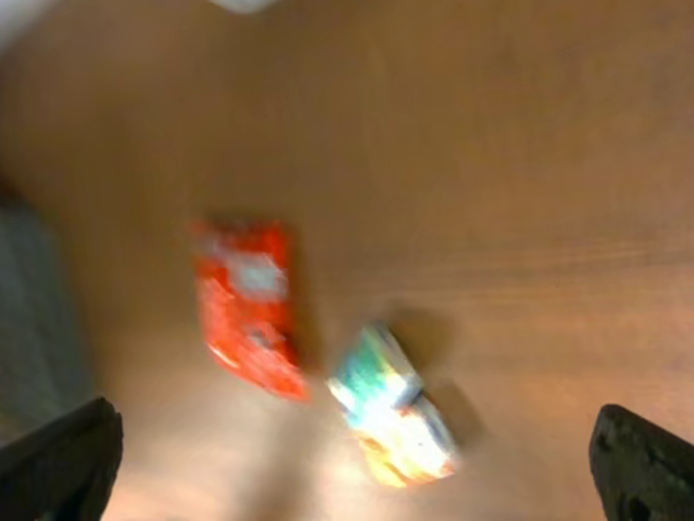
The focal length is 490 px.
Robot, how far are your fingertips from the orange pack at 243,259?
A: 383 millimetres B: 247 millimetres

A

